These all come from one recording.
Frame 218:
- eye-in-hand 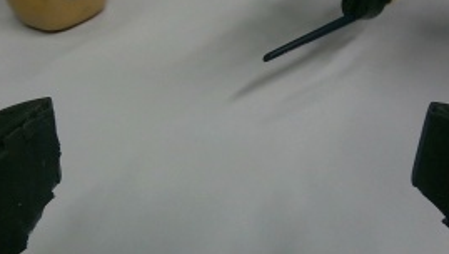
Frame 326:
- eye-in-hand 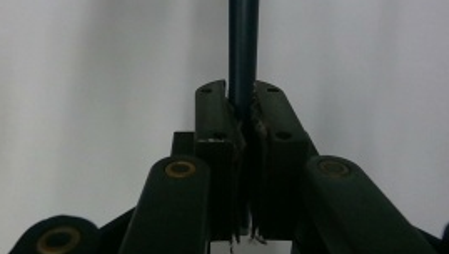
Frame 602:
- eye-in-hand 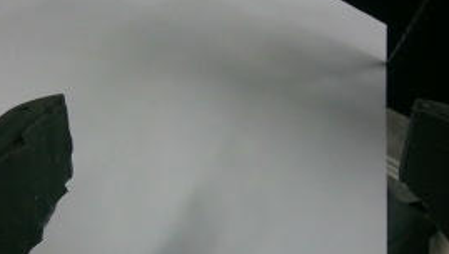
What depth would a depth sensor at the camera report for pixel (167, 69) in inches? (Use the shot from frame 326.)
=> 6.9 in.
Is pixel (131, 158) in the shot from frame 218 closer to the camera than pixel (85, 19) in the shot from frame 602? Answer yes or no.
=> Yes.
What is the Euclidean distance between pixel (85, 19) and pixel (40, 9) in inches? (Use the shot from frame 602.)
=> 1.3 in.
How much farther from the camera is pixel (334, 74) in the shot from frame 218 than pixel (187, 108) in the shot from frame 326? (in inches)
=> 5.2 in.
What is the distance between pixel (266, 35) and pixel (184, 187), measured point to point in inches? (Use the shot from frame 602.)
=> 7.9 in.
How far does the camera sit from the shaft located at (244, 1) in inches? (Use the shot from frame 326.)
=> 3.0 in.
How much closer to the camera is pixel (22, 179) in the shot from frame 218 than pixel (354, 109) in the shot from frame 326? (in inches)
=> 2.8 in.
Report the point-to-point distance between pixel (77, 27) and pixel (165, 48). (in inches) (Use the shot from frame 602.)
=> 2.6 in.
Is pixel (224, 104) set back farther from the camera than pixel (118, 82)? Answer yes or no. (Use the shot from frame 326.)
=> No.
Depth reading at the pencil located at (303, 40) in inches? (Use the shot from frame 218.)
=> 10.7 in.
